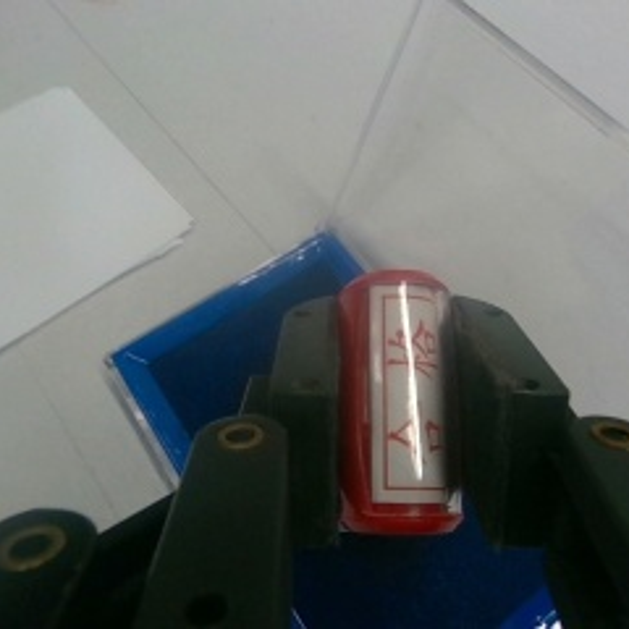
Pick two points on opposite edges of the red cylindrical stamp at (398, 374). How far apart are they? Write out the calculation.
Actual size ≈ 4.2 cm
Edge pixels: (397, 271), (401, 533)
Size in the image = √((401 − 397)² + (533 − 271)²) = 262 px
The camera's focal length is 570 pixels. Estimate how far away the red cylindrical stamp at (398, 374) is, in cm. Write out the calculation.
Distance from the camera = focal length × actual size / size in the image = 570 × 4.2 / 262 = 9.1 cm
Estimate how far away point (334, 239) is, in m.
0.194
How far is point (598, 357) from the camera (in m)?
0.194
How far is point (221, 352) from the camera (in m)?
0.176
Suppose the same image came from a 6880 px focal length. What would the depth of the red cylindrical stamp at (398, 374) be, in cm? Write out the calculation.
Distance from the camera = focal length × actual size / size in the image = 6880 × 4.2 / 262 = 110.3 cm
